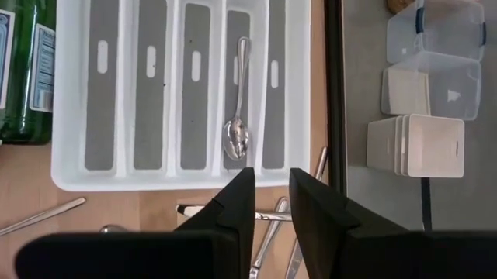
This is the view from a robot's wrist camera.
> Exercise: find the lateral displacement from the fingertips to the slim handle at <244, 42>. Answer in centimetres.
left: 1.5 centimetres
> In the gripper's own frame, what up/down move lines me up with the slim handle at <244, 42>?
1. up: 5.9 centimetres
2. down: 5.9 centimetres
1. up: 5.9 centimetres
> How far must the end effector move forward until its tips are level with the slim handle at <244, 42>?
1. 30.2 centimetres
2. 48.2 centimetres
1. 30.2 centimetres
